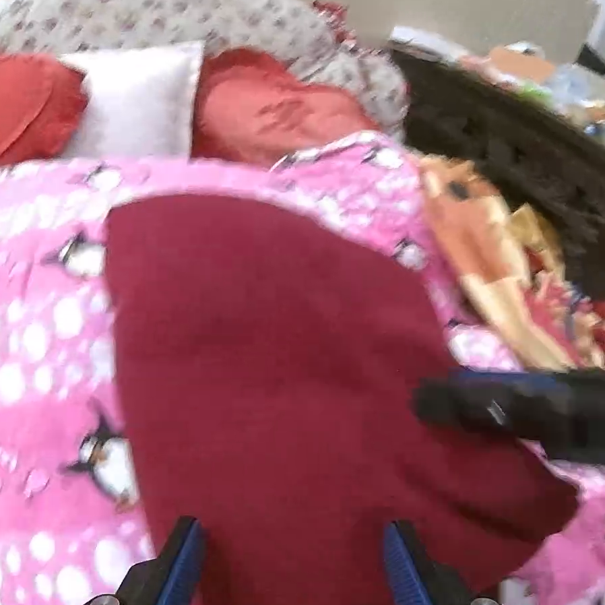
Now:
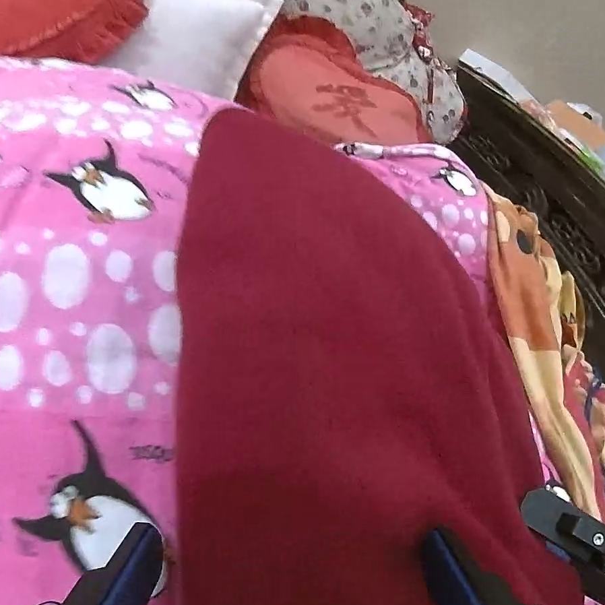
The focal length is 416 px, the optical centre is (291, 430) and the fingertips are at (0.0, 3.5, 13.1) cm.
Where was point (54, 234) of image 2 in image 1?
[55, 293]
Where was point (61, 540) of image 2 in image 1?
[88, 474]
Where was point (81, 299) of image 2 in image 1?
[80, 328]
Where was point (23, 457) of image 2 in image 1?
[60, 429]
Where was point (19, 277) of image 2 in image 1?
[39, 325]
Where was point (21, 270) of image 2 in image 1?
[40, 321]
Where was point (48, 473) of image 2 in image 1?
[77, 434]
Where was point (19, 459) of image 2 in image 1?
[57, 430]
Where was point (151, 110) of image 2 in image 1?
[104, 191]
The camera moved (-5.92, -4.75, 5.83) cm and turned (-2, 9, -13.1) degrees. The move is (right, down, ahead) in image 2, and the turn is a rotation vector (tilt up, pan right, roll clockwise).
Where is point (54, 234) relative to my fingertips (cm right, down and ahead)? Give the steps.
In image 1: (55, 293)
Lens distortion: too large to triangulate
Estimated depth ≈ 12.5 cm
Right of the camera ≈ -8.9 cm
Down from the camera ≈ -7.4 cm
From the fingertips = (right, down, depth) - fingertips = (-8.9, -7.4, 12.5) - (0.0, 3.5, 13.1) = (-8.9, -10.9, -0.6) cm
Would the fingertips close on that exact spot? no
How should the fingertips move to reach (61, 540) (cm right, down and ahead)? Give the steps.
In image 1: (88, 474)
Lens distortion: too large to triangulate
Estimated depth ≈ 11.7 cm
Right of the camera ≈ -7.5 cm
Down from the camera ≈ 3.6 cm
From the fingertips = (right, down, depth) - fingertips = (-7.5, 3.6, 11.7) - (0.0, 3.5, 13.1) = (-7.5, 0.1, -1.4) cm
Would the fingertips close on that exact spot? no
